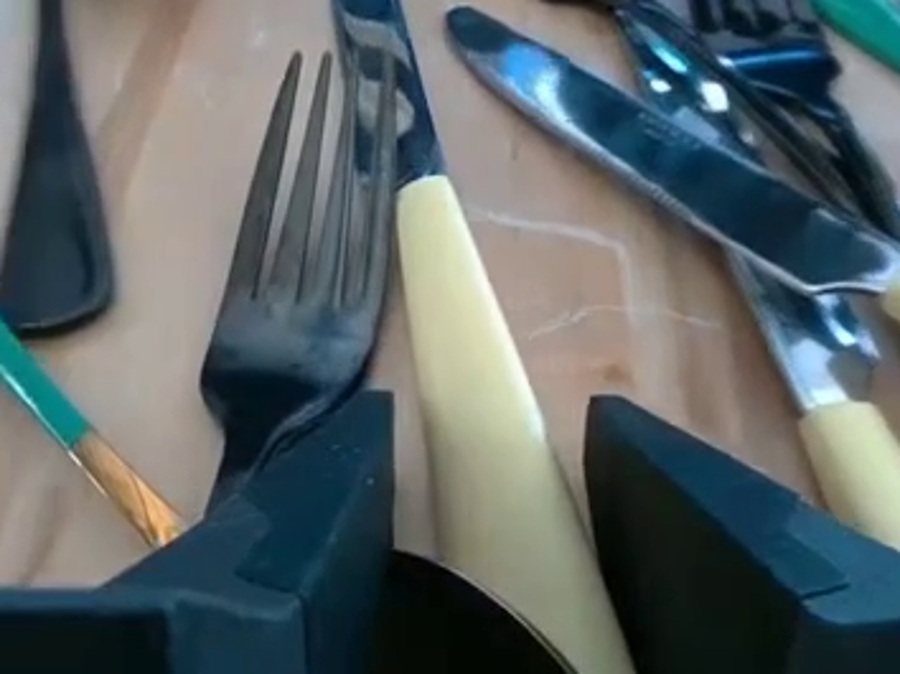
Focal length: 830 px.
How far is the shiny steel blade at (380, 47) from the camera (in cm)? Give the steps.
Physical span ≈ 1.2 cm
Opposite edges: (341, 58), (407, 40)
Span in pixels = √((407 − 341)² + (58 − 40)²) = 68 px
Distance from the camera = focal length × physical span ÷ span in pixels = 830 × 1.2 ÷ 68 = 14.6 cm
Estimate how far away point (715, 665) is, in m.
0.071
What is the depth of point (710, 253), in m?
0.119
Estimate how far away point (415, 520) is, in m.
0.097
